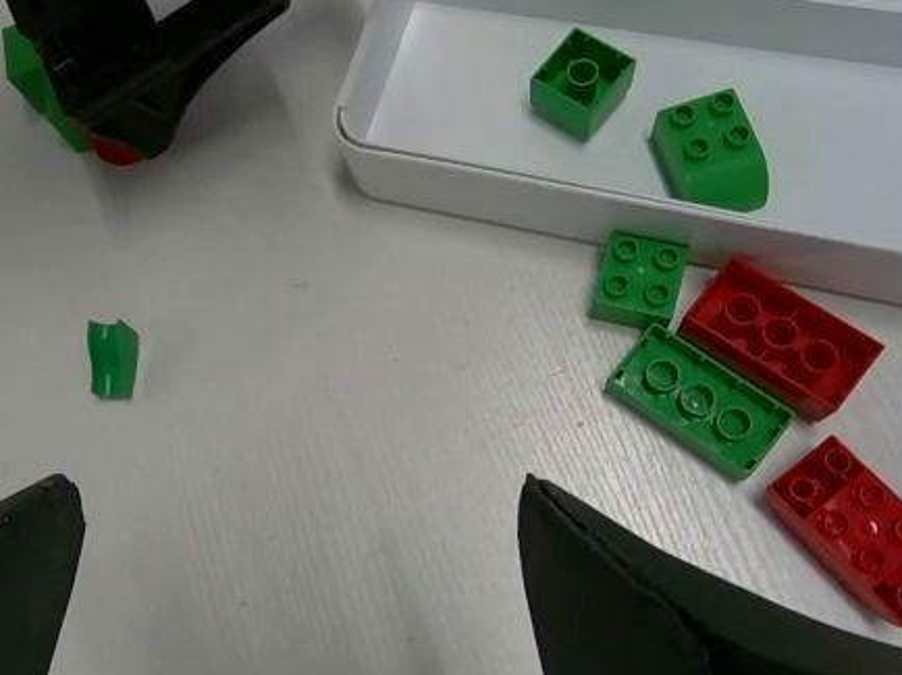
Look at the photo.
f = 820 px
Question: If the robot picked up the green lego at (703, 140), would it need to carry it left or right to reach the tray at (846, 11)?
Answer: right

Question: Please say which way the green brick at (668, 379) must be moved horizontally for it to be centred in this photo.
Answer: left

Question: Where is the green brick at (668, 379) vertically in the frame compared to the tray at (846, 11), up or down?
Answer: down

